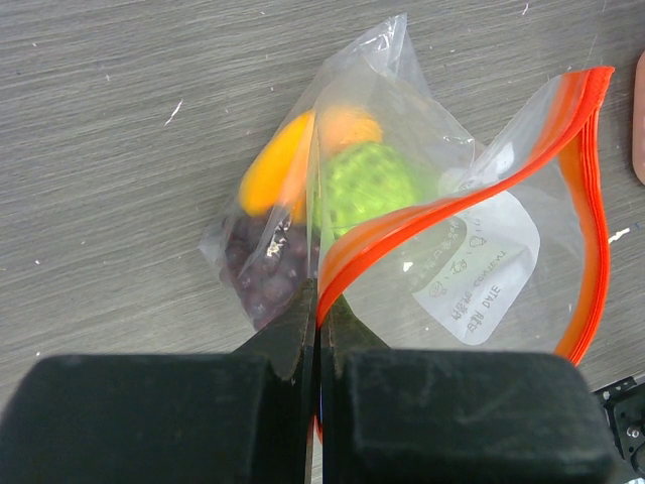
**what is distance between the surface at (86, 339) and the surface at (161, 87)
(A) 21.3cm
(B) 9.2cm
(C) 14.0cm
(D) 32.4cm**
A

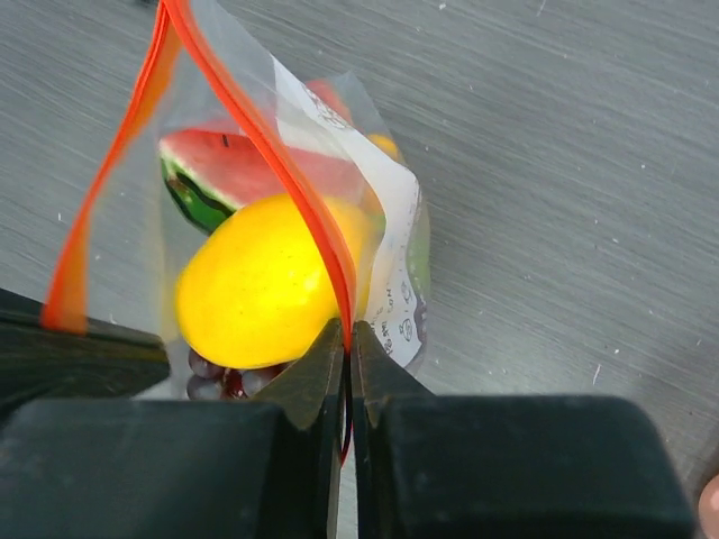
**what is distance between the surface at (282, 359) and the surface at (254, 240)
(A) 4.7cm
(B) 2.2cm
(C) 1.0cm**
A

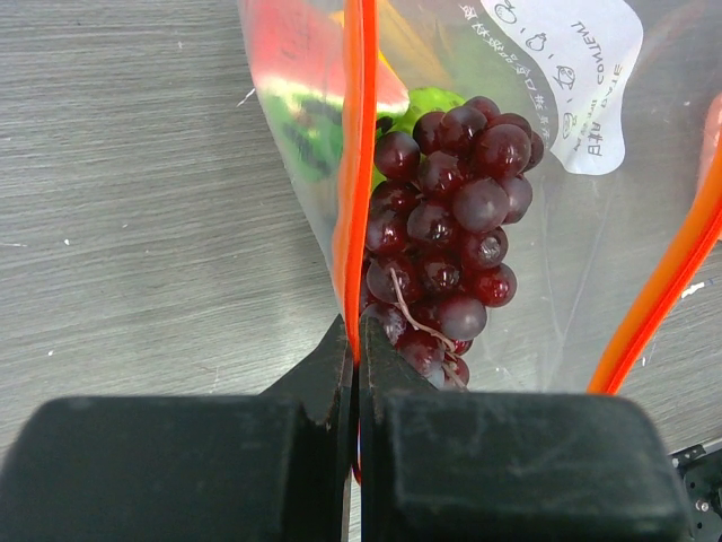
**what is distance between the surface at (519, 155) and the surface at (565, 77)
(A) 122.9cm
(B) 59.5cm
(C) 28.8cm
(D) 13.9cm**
C

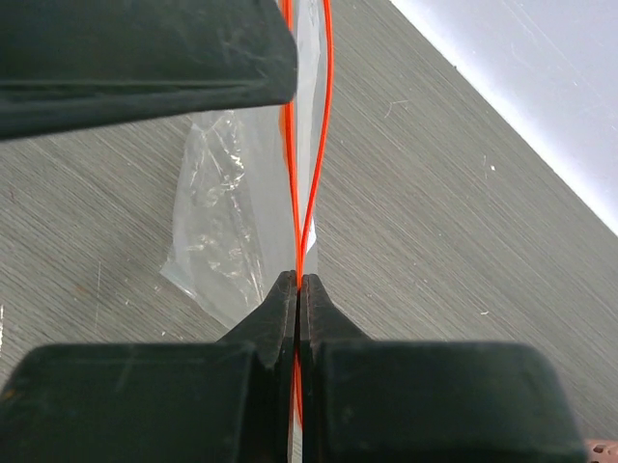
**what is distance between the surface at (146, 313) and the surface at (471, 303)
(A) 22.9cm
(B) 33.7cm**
B

